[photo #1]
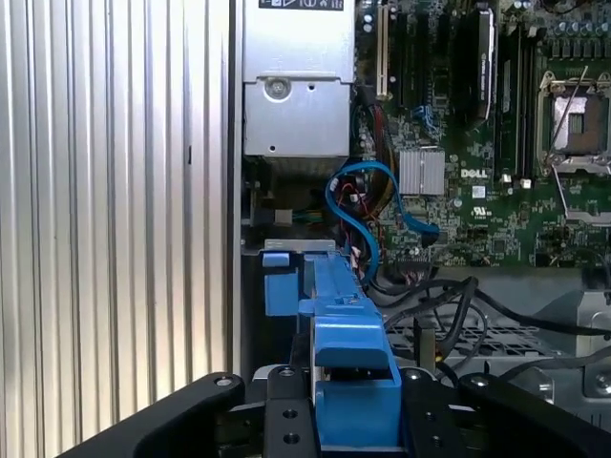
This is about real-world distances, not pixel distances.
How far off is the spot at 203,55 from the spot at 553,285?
43.5 centimeters.
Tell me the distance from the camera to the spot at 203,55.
38.6 centimeters.
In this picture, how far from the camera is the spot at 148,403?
39.3 centimeters.
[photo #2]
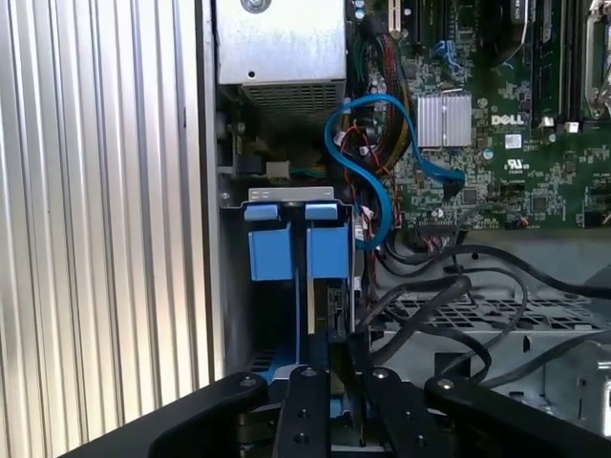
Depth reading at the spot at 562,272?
33.5 centimeters.
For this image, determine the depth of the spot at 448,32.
31.2 centimeters.
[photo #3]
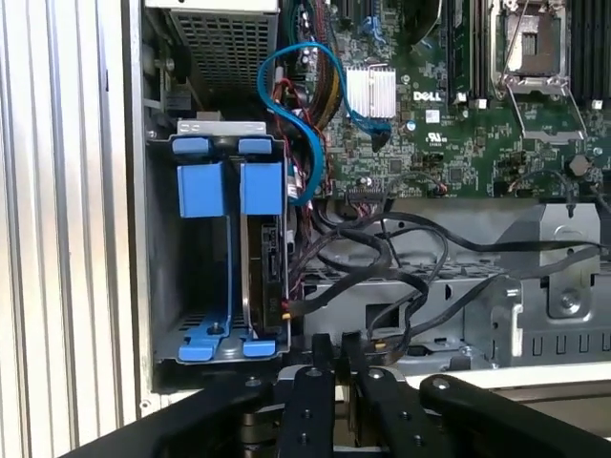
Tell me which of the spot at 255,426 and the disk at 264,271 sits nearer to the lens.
The spot at 255,426.
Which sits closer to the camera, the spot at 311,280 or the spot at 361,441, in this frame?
The spot at 361,441.
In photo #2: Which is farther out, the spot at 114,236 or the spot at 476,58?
The spot at 114,236.
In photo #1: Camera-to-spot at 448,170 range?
37.2 centimeters.
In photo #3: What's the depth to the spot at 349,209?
34.3 centimeters.
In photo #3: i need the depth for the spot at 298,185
26.8 centimeters.
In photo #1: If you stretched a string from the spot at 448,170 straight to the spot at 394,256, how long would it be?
10.0 centimeters.
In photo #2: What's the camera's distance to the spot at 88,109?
35.5 centimeters.
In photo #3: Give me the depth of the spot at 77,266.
33.0 centimeters.
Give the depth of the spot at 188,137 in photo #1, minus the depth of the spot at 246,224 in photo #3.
19.0 centimeters.
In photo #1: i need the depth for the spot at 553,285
39.2 centimeters.
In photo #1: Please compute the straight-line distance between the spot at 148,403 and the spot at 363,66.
40.6 centimeters.
